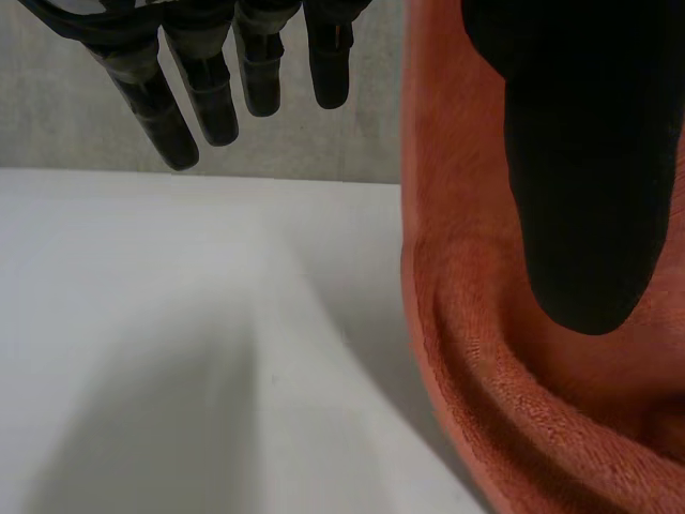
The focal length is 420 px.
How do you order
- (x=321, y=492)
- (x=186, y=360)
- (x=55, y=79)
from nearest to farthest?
(x=321, y=492)
(x=186, y=360)
(x=55, y=79)

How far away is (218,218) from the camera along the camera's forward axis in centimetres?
49.1

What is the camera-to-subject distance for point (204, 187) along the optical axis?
61.4cm

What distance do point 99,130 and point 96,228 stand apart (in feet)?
0.934

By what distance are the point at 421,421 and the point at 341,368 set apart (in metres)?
0.057

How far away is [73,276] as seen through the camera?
33.0 centimetres

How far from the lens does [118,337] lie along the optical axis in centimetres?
26.3

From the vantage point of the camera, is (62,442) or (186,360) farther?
(186,360)

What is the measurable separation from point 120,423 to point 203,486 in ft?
0.191

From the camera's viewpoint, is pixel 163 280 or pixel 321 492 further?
pixel 163 280

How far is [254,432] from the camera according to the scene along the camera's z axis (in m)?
0.204

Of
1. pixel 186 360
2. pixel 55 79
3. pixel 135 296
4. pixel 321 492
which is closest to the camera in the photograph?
pixel 321 492

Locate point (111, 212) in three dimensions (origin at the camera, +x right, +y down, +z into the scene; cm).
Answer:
(-26.7, -5.5, 48.1)

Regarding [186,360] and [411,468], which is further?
[186,360]

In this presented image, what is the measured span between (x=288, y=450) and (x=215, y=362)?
7.9 centimetres

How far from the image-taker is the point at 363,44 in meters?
0.658

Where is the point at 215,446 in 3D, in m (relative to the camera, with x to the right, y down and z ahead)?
(-0.059, 0.086, 0.194)

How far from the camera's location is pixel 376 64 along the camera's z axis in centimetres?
67.3

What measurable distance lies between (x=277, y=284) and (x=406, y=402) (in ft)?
0.519

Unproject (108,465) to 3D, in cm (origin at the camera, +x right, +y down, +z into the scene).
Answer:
(-10.1, 8.8, 17.9)

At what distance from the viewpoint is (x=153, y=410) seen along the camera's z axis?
0.210 m

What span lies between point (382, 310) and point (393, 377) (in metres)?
0.081

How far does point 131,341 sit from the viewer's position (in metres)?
0.261
